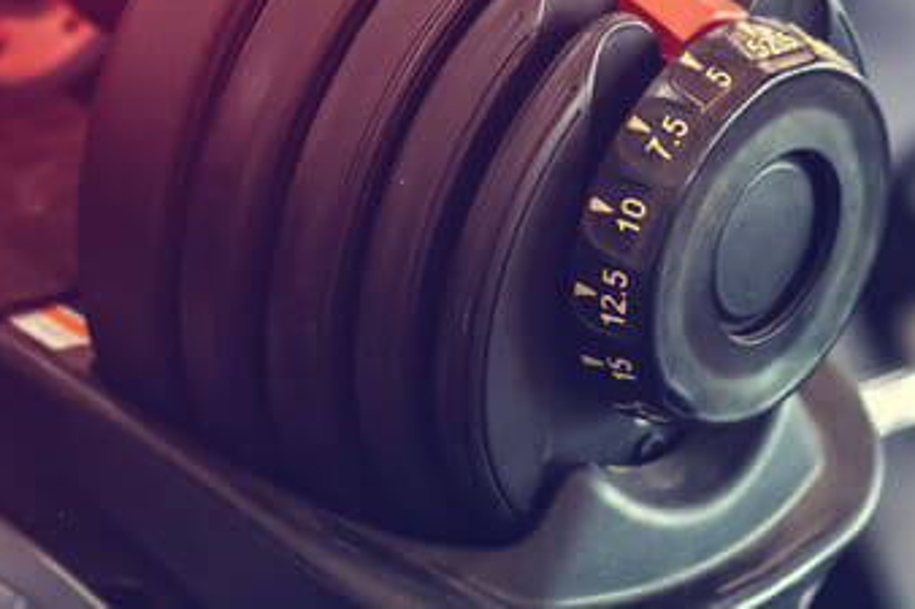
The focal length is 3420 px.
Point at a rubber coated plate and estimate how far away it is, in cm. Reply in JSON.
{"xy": [285, 115], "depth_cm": 95.8}
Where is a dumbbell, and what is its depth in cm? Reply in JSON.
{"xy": [272, 58], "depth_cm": 96.2}
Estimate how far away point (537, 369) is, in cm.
96.4
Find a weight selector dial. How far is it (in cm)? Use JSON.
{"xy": [732, 223], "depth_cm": 96.2}
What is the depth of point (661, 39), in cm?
97.1
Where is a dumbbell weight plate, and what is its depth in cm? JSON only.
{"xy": [366, 169], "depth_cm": 94.9}
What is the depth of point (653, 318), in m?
0.94
